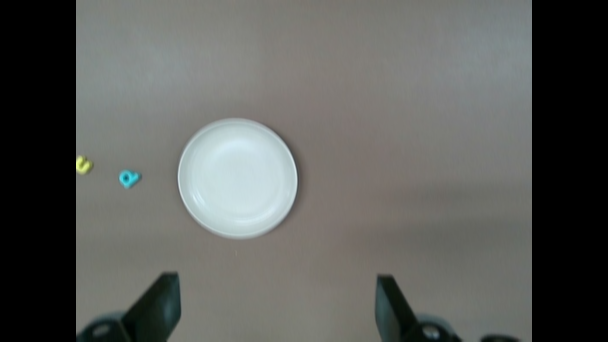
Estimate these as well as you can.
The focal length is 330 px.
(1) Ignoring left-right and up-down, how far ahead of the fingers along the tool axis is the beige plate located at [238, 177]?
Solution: 40.8 centimetres.
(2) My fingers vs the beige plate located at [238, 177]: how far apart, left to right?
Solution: 9.6 centimetres left.
